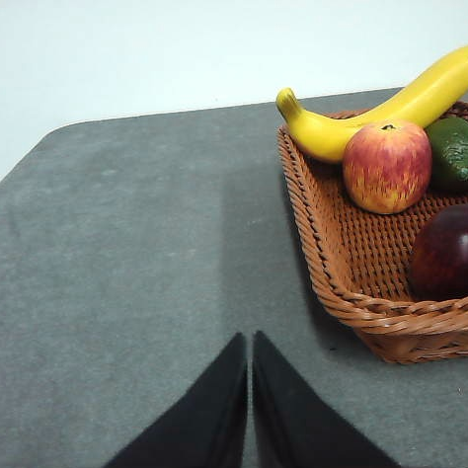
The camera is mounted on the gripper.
Can I get the width of the red-and-yellow apple @ x=386, y=165?
7 centimeters

How far would I have to move to get from the banana @ x=320, y=135 to the brown wicker basket @ x=355, y=249 in a straight line?
11 centimeters

how far away is the green fruit from the camera in this shot
36 centimeters

